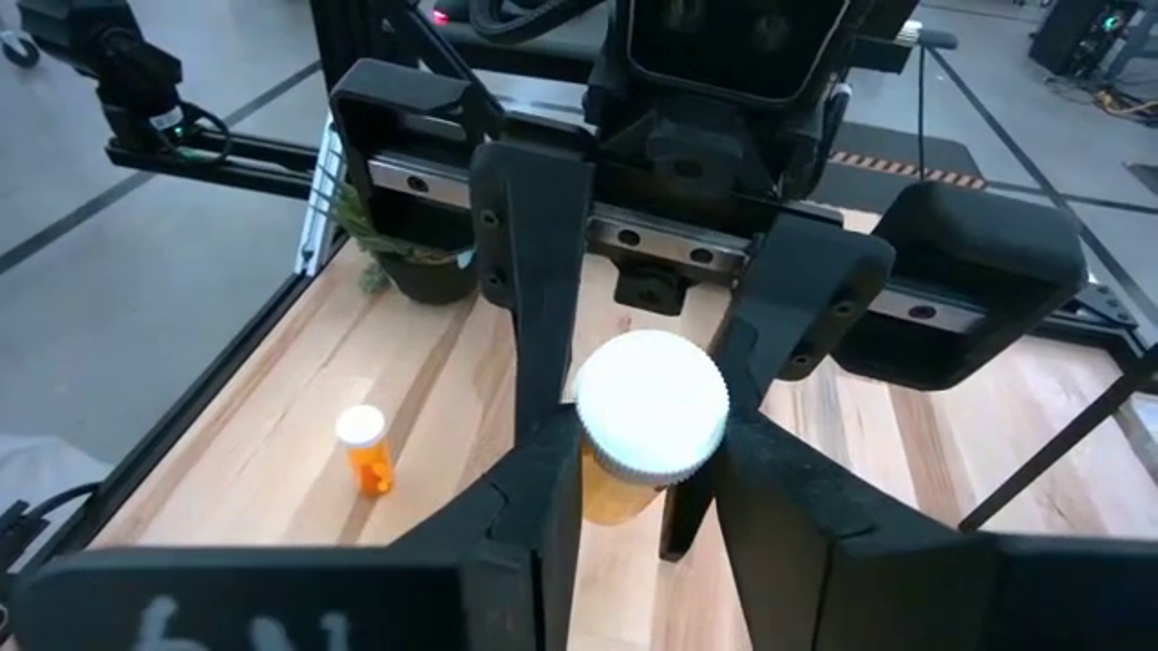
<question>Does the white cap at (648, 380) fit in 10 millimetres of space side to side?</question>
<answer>No.</answer>
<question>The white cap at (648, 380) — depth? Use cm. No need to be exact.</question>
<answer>10 centimetres.</answer>
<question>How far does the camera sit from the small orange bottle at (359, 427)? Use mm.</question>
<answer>330 millimetres.</answer>
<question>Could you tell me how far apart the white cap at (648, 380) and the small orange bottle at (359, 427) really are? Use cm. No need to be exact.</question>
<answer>27 centimetres.</answer>
